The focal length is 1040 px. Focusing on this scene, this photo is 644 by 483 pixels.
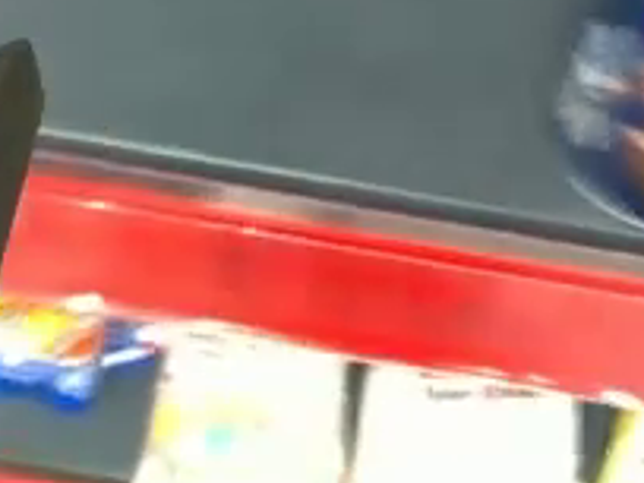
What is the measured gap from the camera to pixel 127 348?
2.171 ft

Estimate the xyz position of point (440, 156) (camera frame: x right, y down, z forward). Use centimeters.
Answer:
(3.0, -2.1, 26.0)

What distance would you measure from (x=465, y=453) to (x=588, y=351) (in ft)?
1.251

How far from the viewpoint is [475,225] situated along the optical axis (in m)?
0.252

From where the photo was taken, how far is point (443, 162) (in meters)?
0.259

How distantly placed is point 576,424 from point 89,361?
0.976 ft

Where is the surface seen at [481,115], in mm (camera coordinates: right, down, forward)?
(41, -33, 266)

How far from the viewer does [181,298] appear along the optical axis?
0.268 m

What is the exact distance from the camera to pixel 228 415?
0.635 m

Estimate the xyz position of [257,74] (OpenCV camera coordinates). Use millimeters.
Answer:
(-17, -44, 269)

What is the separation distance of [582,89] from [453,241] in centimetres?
4.9

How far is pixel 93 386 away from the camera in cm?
64.3

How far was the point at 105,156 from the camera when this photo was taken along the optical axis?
25.7 centimetres

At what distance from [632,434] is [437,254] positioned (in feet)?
1.421

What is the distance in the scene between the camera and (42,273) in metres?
0.268

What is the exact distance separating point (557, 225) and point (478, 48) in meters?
0.055

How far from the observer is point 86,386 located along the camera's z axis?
63.6 centimetres

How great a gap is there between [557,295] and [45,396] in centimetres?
45.2
